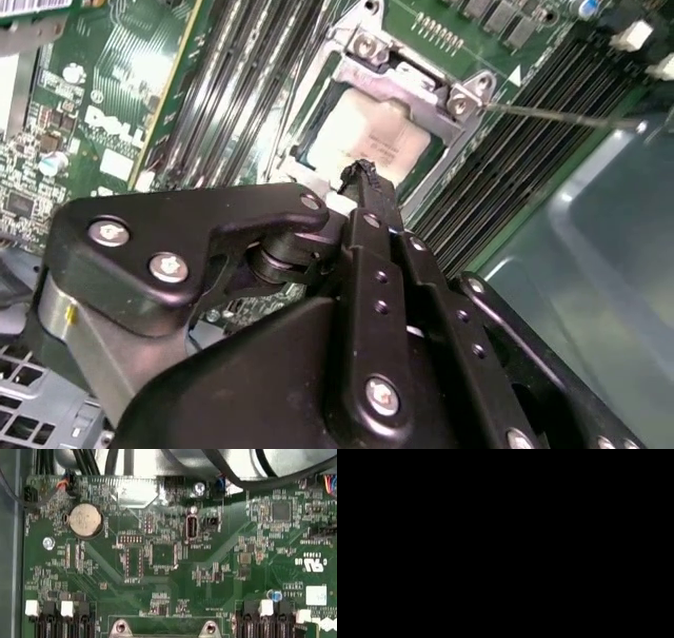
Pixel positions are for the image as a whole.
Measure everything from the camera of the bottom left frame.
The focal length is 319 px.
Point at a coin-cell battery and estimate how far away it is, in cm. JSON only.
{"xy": [86, 519], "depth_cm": 19.7}
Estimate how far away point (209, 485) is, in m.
0.203
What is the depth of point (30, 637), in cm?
19.9
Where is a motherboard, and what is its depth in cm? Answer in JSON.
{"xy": [161, 557], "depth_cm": 20.2}
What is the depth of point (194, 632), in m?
0.201
